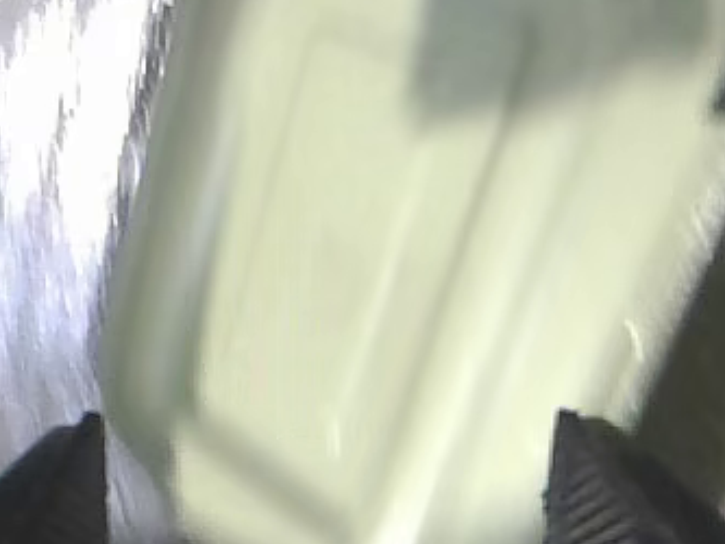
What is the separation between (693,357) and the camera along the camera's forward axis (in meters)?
0.173

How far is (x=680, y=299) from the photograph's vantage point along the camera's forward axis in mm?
173

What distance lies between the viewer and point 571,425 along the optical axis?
0.113 metres

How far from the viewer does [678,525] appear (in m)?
0.092

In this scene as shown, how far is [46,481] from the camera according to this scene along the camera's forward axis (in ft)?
0.322

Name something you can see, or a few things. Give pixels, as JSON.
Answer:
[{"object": "lunch box", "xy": [432, 192]}]

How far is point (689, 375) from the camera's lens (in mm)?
174

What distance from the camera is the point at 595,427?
0.367ft

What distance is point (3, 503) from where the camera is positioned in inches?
3.73
